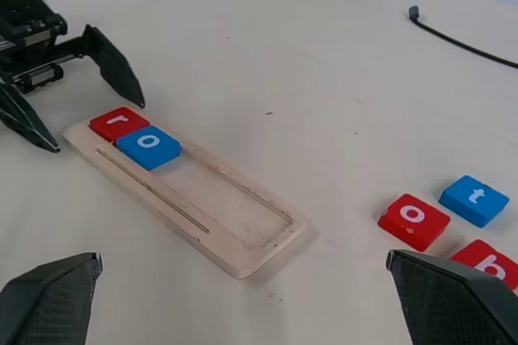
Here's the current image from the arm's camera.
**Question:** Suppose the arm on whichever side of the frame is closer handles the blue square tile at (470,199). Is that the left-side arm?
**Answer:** no

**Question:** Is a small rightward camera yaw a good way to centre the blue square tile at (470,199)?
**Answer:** yes

